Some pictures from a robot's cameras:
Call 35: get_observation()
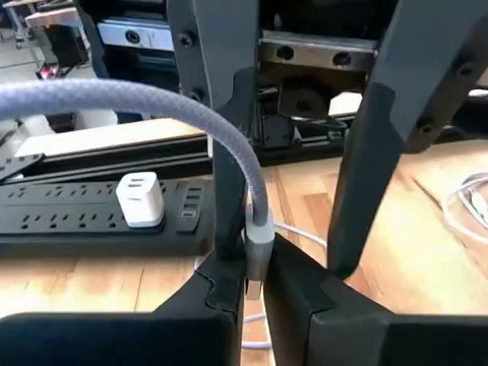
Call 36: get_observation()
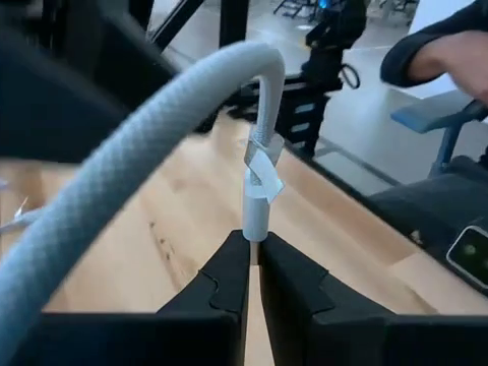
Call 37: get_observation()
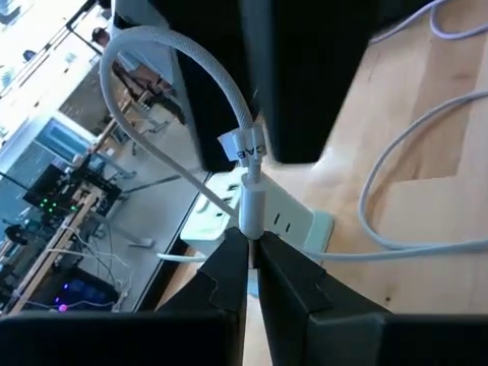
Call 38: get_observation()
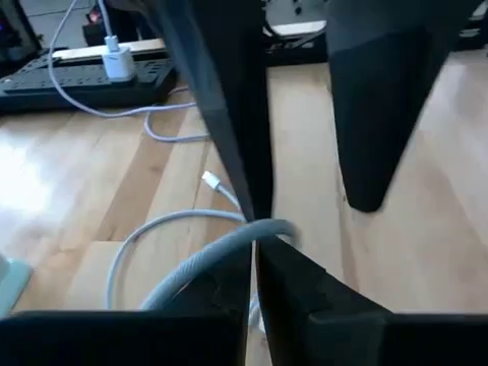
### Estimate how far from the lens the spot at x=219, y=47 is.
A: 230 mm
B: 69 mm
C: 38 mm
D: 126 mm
B

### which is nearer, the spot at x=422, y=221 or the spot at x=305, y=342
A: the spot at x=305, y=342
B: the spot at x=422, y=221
A

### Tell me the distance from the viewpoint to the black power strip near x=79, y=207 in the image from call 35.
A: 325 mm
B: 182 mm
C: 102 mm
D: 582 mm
A

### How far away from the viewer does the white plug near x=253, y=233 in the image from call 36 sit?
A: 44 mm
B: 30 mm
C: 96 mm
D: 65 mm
C

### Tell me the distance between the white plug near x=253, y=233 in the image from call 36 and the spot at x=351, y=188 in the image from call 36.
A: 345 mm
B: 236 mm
A

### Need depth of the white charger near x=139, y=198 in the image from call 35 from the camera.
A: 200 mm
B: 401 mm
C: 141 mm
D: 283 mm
D

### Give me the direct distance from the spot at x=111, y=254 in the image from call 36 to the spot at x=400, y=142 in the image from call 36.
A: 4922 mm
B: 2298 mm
B

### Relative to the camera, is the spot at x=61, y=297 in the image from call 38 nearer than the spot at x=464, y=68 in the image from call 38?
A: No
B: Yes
B

